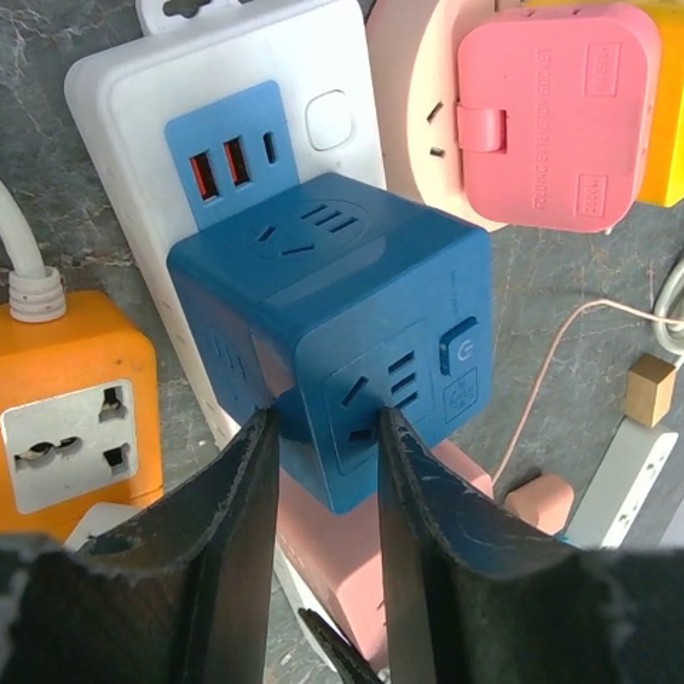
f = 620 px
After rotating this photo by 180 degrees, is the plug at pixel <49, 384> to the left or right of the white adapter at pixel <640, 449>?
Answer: Right
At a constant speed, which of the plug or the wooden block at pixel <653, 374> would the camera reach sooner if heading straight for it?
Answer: The plug
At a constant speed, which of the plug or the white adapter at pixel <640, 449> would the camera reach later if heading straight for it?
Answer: The white adapter
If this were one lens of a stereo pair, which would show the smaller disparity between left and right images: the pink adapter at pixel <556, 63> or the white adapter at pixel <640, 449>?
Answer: The white adapter
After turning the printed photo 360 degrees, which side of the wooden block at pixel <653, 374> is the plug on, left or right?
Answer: Left
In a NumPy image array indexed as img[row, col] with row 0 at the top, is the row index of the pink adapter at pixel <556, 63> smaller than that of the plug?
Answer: Yes
